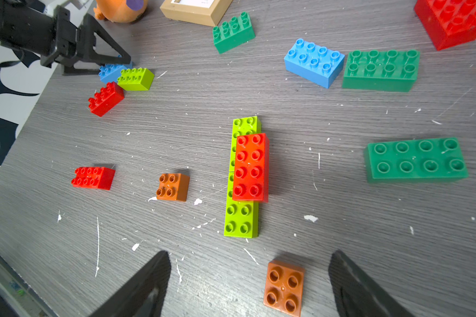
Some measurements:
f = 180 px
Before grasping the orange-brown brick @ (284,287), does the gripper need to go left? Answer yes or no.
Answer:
no
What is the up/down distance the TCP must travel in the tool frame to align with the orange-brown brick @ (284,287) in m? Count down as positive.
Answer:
+0.078
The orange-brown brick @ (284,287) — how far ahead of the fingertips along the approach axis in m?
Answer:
0.031
